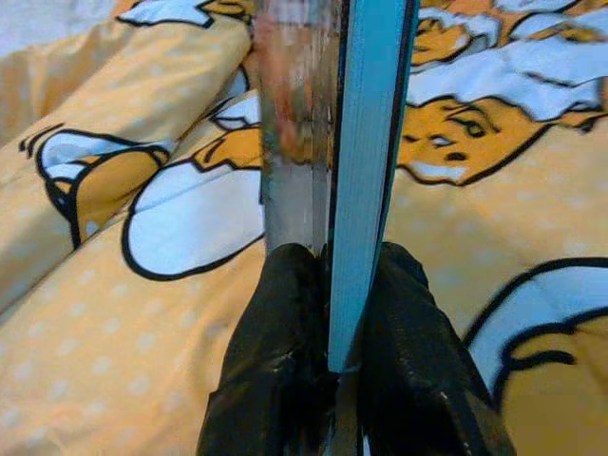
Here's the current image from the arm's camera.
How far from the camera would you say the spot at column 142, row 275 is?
26 cm.
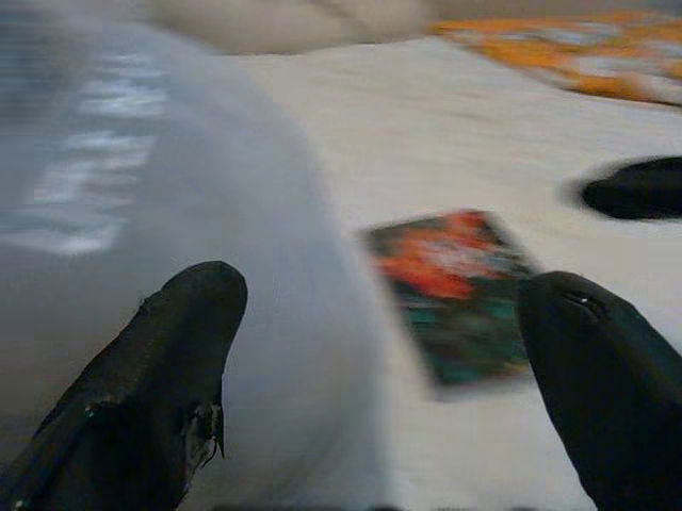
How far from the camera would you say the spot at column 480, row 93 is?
88 cm.
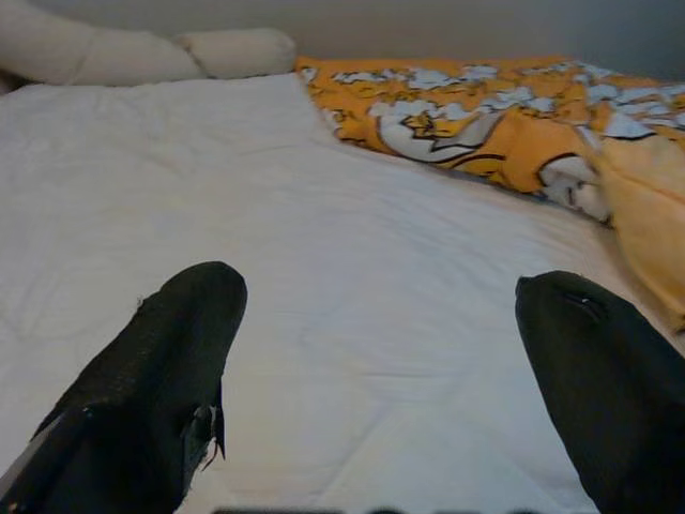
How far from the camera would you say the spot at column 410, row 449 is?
29 cm.
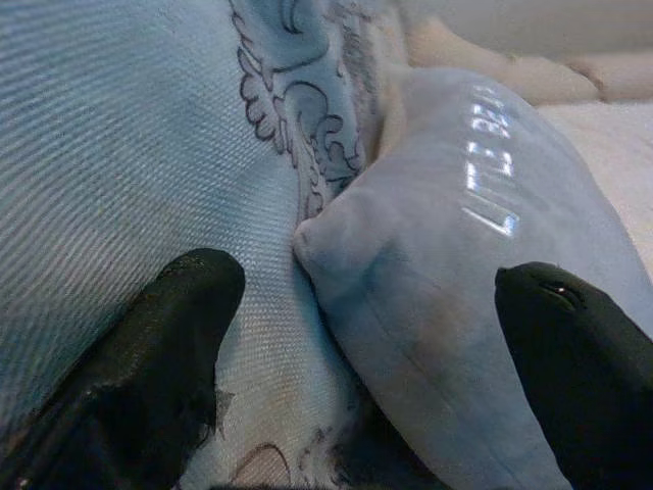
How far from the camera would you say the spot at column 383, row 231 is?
16 cm.
